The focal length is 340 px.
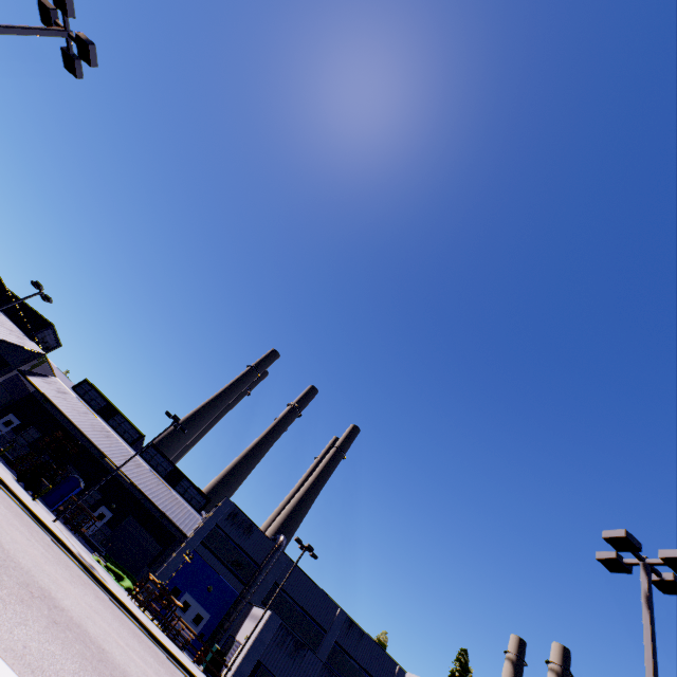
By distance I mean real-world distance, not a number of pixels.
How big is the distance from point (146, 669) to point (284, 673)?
52.6 ft

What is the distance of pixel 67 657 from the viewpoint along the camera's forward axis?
7.82 meters

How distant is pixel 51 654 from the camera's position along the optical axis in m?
7.29

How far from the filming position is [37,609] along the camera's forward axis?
872 cm

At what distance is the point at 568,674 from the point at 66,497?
67500mm

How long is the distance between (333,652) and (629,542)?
3415 centimetres

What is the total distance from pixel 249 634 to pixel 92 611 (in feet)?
58.4

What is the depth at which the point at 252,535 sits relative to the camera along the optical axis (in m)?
34.3

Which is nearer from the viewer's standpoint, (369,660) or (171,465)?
(369,660)

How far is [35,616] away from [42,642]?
127 centimetres

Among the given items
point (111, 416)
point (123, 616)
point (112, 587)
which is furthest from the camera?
point (111, 416)

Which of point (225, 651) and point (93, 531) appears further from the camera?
point (93, 531)

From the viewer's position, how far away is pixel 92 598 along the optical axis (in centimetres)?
1530

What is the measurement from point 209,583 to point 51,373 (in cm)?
2924

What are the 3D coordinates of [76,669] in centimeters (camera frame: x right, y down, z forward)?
(-598, 755, 773)

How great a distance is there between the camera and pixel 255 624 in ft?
81.0

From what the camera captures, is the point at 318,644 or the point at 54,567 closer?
the point at 54,567

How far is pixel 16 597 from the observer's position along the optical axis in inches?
325

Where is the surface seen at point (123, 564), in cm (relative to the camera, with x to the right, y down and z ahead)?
(-2208, 2316, 3472)

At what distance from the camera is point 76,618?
10.9m

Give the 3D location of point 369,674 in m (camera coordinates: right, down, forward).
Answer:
(3.00, 32.31, 32.56)

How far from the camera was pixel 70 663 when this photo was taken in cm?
768

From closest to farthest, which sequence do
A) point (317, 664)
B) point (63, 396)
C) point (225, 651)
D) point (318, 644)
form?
point (317, 664), point (225, 651), point (318, 644), point (63, 396)
